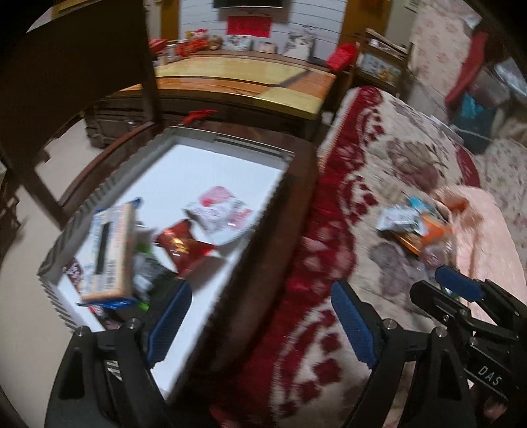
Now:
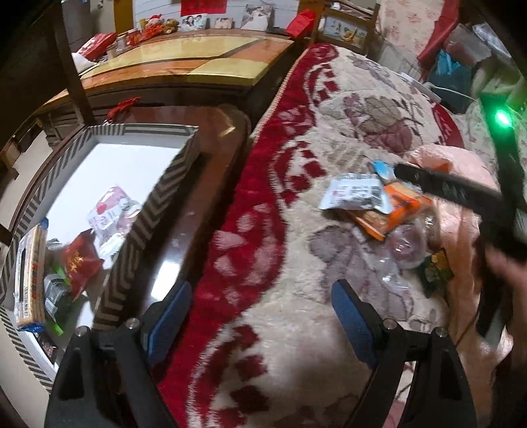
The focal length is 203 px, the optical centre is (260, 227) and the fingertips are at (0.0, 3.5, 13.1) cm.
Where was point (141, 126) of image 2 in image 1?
[234, 139]
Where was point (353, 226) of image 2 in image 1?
[397, 244]
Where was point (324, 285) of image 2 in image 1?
[382, 282]
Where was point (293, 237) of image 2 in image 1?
[359, 247]
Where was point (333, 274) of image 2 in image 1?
[387, 276]
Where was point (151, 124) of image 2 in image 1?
[245, 139]
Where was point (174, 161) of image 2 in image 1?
[281, 177]
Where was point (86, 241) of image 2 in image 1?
[190, 228]
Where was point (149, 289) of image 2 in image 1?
[256, 275]
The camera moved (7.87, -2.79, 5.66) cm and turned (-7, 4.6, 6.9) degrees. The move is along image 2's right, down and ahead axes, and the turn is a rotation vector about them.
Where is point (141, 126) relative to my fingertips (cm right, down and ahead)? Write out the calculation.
Match in image 1: (234, 139)
Lens distortion: too large to triangulate
Depth ≈ 20.7 cm
Right of the camera ≈ -15.5 cm
Down from the camera ≈ -13.2 cm
Offset = (right, down, depth) - fingertips = (-15.5, -13.2, 20.7) - (0.0, 3.5, 13.1) = (-15.5, -16.7, 7.6) cm
Between the fingers? no
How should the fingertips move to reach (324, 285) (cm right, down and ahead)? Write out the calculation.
Match in image 1: (382, 282)
Lens distortion: too large to triangulate
Depth ≈ 17.1 cm
Right of the camera ≈ 5.7 cm
Down from the camera ≈ 5.2 cm
Offset = (right, down, depth) - fingertips = (5.7, 5.2, 17.1) - (0.0, 3.5, 13.1) = (5.7, 1.7, 4.0) cm
Between the fingers? no
